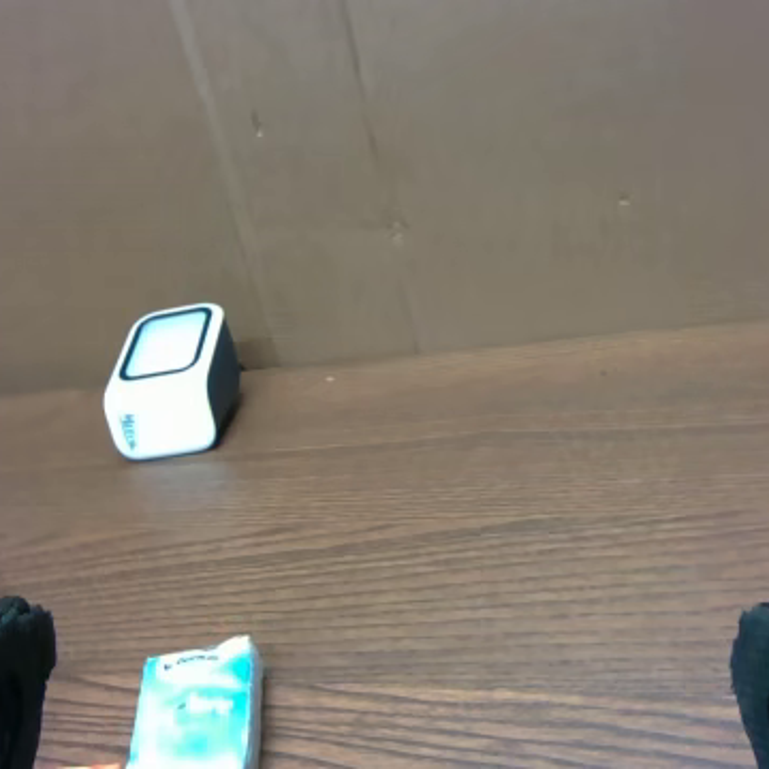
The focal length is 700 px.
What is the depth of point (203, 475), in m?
0.528
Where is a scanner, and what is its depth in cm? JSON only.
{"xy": [171, 381], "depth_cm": 54.6}
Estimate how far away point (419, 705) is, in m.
0.301
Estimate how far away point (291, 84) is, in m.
0.565
